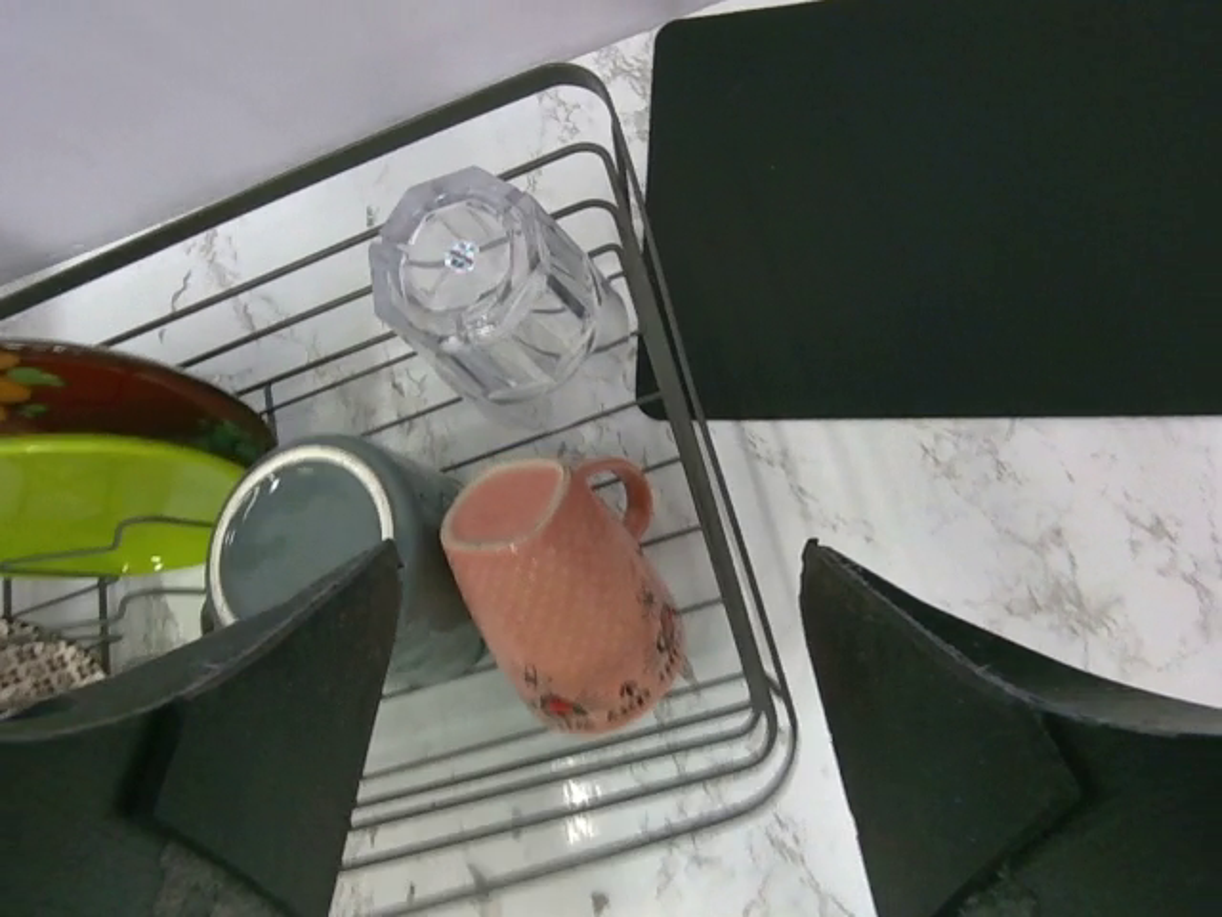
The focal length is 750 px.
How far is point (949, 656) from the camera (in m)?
0.089
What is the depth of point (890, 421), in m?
0.316
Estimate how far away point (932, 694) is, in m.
0.090
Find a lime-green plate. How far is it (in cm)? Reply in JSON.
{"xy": [90, 497], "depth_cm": 27.9}
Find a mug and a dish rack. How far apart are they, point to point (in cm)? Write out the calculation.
Mug: pixel (569, 606), depth: about 23.6 cm
Dish rack: pixel (243, 291), depth: about 41.9 cm
Difference in the image plane: about 24.0 cm
Depth difference = 41.9 - 23.6 = 18.3 cm
Distance = sqrt(difference in the image plane^2 + depth difference^2) = sqrt(24.0^2 + 18.3^2) = 30.2 cm
